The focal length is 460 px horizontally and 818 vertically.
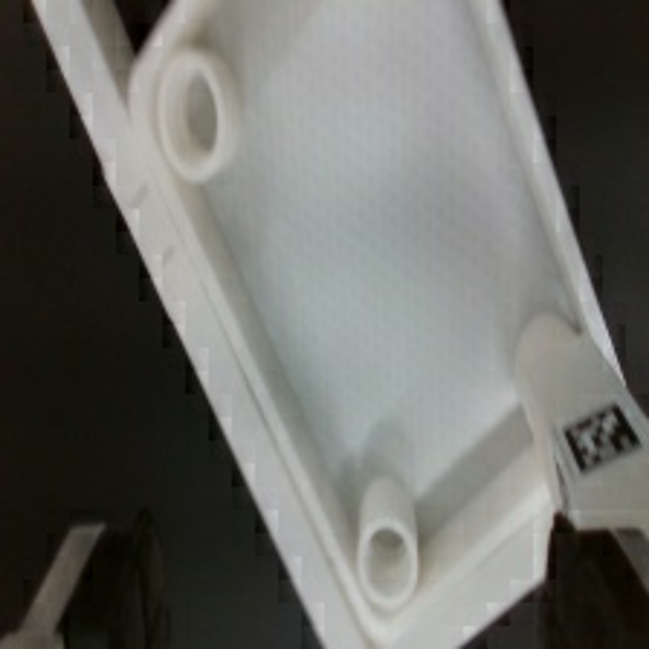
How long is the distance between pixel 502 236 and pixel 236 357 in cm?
14.3

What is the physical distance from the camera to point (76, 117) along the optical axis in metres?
0.253

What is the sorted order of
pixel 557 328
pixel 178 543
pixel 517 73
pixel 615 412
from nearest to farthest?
1. pixel 615 412
2. pixel 517 73
3. pixel 557 328
4. pixel 178 543

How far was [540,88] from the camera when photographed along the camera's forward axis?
0.729 feet

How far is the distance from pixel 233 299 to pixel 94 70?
0.090 metres

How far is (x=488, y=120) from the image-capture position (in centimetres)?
22.6

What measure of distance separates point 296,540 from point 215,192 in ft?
0.386

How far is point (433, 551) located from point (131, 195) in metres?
0.197

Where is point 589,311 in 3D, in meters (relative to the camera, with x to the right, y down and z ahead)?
(0.122, -0.002, 0.215)

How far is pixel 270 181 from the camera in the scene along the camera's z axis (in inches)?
9.68

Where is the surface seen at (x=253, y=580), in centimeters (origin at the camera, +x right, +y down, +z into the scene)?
(-4.9, 9.5, 29.7)

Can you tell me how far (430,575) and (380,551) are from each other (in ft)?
0.095

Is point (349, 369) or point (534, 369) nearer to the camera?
point (534, 369)

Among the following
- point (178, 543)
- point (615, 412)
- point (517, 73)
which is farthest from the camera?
point (178, 543)

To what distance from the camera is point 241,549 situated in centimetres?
29.4

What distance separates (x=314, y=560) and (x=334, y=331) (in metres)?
0.073

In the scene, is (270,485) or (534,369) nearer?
(534,369)

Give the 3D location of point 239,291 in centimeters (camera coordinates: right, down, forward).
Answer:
(-4.9, -0.9, 25.1)

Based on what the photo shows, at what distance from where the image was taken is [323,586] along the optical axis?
26.0 cm

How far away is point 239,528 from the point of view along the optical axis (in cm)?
29.1

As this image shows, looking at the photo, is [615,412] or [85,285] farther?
[85,285]

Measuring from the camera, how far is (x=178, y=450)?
11.25 inches

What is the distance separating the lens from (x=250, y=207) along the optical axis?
25.0cm
